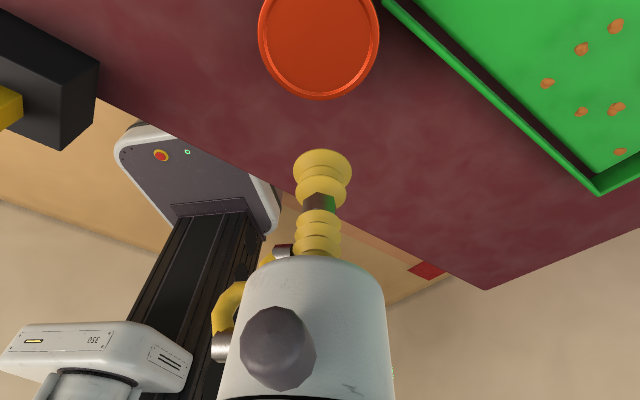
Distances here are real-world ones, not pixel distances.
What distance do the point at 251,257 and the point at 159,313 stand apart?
0.361 m

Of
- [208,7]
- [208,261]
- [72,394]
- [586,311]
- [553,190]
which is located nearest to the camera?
[208,7]

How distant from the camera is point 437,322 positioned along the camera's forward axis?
1830mm

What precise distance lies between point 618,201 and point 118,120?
1499mm

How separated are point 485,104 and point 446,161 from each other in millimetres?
80

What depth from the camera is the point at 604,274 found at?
1.255 meters

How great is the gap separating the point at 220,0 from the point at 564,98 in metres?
0.344

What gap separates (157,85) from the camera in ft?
1.052

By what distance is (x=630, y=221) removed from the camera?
0.434 m

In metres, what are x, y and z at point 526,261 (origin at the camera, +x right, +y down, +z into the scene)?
(0.366, 0.109, 0.519)

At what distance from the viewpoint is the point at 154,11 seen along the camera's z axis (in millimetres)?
270

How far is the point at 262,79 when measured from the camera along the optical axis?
12.20 inches

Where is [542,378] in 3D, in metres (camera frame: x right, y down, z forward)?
(0.973, 0.780, 1.280)

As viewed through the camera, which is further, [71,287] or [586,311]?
[71,287]

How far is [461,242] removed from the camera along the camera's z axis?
0.490 metres

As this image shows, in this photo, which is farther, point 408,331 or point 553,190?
point 408,331

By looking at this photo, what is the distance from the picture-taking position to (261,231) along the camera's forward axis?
49.33 inches

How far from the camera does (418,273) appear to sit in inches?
73.98

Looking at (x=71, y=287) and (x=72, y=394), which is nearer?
(x=72, y=394)

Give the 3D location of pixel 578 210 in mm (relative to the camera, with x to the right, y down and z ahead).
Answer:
(374, 15, 423)

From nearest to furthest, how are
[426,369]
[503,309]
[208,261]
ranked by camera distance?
[208,261] < [503,309] < [426,369]

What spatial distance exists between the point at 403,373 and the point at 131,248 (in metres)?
1.888
